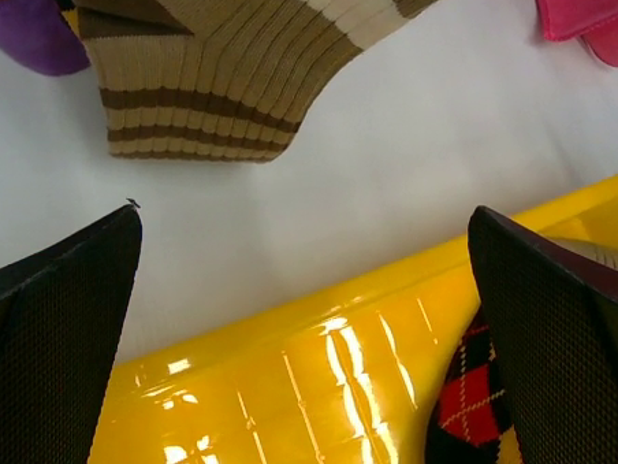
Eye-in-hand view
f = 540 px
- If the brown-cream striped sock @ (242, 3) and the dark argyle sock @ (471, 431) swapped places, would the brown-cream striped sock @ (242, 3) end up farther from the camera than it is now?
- Yes.
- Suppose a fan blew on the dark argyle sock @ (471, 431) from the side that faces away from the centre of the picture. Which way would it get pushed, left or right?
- Left.
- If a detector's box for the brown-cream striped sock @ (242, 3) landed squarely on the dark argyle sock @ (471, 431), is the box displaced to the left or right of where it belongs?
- Right.
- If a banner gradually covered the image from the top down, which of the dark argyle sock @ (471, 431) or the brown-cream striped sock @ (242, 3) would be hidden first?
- The brown-cream striped sock.
